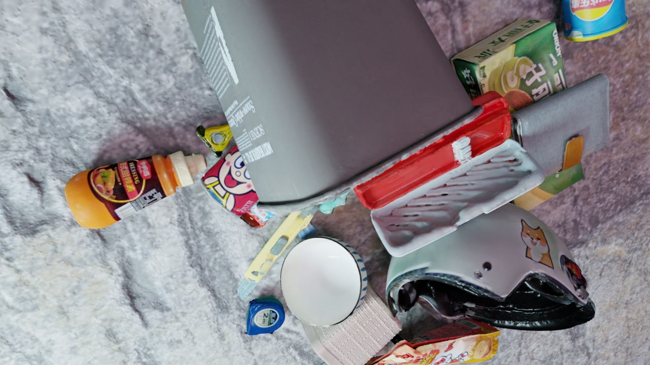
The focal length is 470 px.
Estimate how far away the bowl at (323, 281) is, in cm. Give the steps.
Edge pixels: (323, 236), (323, 326)
Actual size ≈ 12.1 cm
Size in pixels = 326 - 236 = 90 px
Depth = focal length × actual size / size in pixels = 470 × 12.1 / 90 = 63.2 cm
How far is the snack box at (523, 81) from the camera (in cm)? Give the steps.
Edge pixels: (496, 31), (566, 188)
Actual size ≈ 23.0 cm
Size in pixels = √((566 - 496)² + (188 - 31)²) = 172 px
Depth = focal length × actual size / size in pixels = 470 × 23.0 / 172 = 62.8 cm
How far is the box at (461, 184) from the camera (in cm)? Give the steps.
Edge pixels: (357, 196), (510, 114)
Actual size ≈ 19.9 cm
Size in pixels = √((510 - 357)² + (196 - 114)²) = 174 px
Depth = focal length × actual size / size in pixels = 470 × 19.9 / 174 = 53.8 cm
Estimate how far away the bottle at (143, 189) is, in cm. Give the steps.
Edge pixels: (74, 218), (202, 155)
Actual size ≈ 16.1 cm
Size in pixels = √((202 - 74)² + (218 - 155)²) = 143 px
Depth = focal length × actual size / size in pixels = 470 × 16.1 / 143 = 52.9 cm
